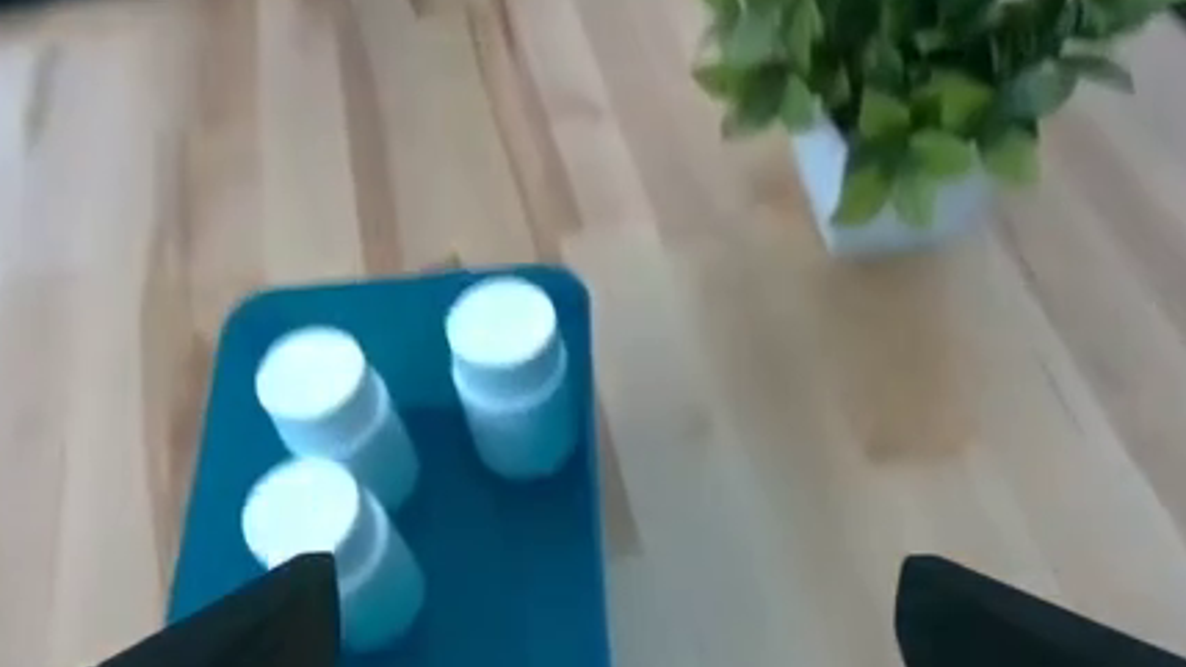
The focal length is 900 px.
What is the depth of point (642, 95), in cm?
44.9
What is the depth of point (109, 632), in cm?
32.7
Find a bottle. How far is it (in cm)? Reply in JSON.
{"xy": [322, 388], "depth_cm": 28.5}
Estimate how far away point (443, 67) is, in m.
0.476
